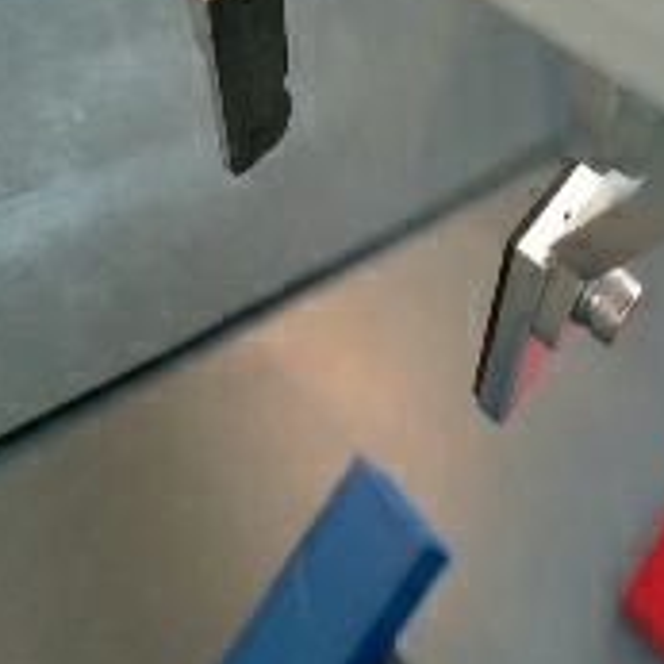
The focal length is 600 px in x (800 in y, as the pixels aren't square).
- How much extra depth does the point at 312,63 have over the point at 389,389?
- The point at 312,63 is 65 millimeters farther back.
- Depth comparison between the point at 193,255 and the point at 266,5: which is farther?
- Probably the point at 193,255.
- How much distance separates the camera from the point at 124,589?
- About 249 millimeters.
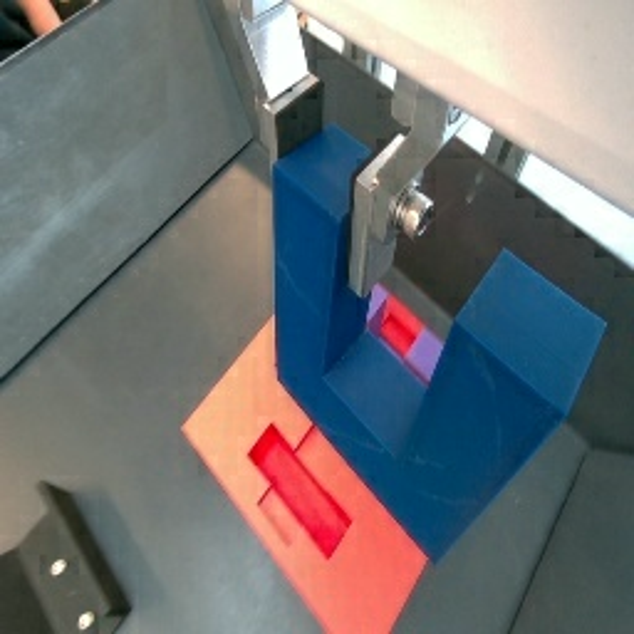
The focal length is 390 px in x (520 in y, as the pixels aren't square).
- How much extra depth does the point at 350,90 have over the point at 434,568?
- The point at 350,90 is 78 millimeters farther back.
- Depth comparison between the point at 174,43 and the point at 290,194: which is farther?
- Probably the point at 174,43.
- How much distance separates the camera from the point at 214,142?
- About 570 millimeters.
